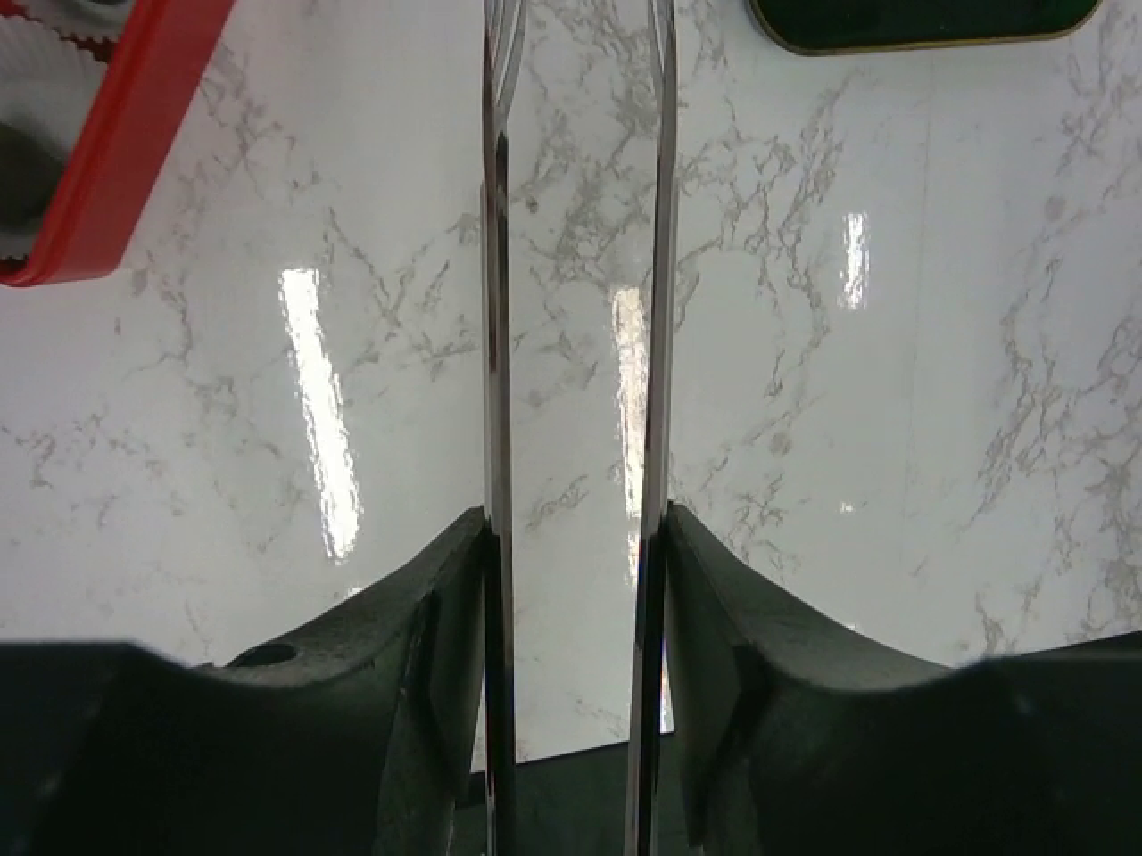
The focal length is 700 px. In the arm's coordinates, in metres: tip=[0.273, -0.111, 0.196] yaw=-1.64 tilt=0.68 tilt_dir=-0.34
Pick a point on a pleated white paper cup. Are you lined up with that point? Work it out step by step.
Pleated white paper cup: at (49, 79)
Spot straight below the gripper: (491, 382)
Gap right in the picture ≈ -0.158 m
Gap up in the picture ≈ 0.120 m
Picture right, in the arm's axes = (cos(yaw), sin(yaw)) = (cos(-1.64), sin(-1.64)) = (-0.069, -0.998)
Picture up, in the arm's axes = (-sin(yaw), cos(yaw)) = (0.998, -0.069)
Move = gap right × picture right + gap up × picture up = -0.158 × (-0.069, -0.998) + 0.120 × (0.998, -0.069) = (0.131, 0.149) m
Target = tip + move = (0.273, -0.111) + (0.131, 0.149) = (0.404, 0.038) m
Distance to move = √(0.131² + 0.149²) = 0.198 m
Lined up (within 0.02 m)? 0.198 ≥ 0.02, so no
